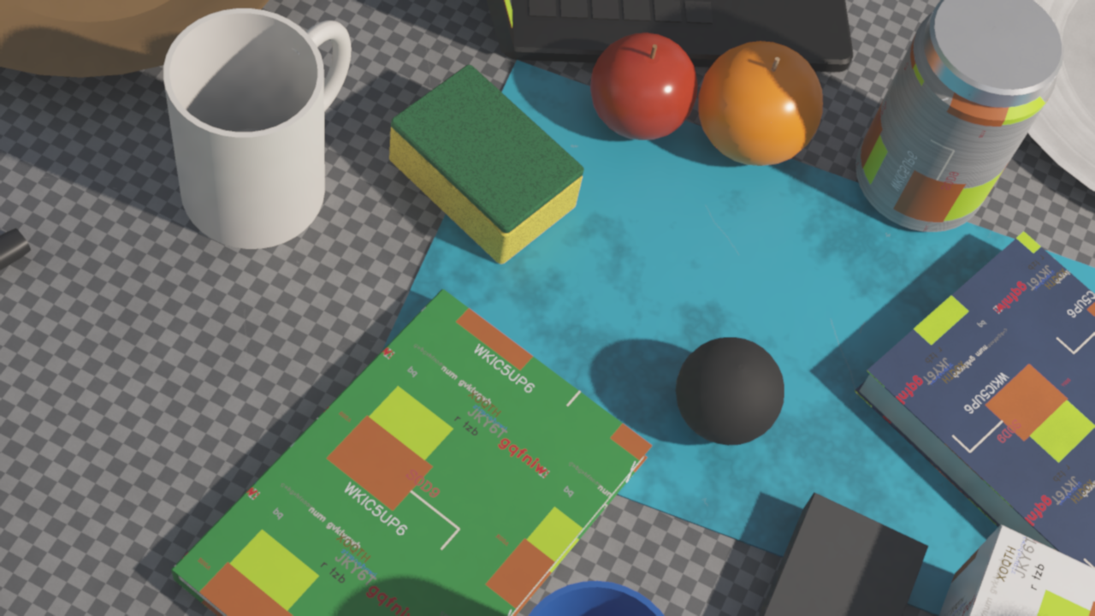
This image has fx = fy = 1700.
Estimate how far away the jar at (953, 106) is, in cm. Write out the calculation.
Real size ≈ 7.4 cm
Endpoints: (895, 77), (1021, 140)
Apparent size = √((1021 − 895)² + (140 − 77)²) = 141 px
Depth = focal length × real size / apparent size = 1700 × 7.4 / 141 = 89.2 cm
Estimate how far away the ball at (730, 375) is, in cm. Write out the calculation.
Real size ≈ 5.5 cm
Endpoints: (730, 337), (730, 445)
Apparent size = 445 − 337 = 108 px
Depth = focal length × real size / apparent size = 1700 × 5.5 / 108 = 86.6 cm
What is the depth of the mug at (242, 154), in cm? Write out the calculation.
Real size ≈ 13.2 cm
Endpoints: (229, 245), (265, 10)
Apparent size = √((265 − 229)² + (245 − 10)²) = 238 px
Depth = focal length × real size / apparent size = 1700 × 13.2 / 238 = 94.3 cm
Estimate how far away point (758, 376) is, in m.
0.86
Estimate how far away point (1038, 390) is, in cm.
91.3
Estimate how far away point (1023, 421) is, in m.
0.90
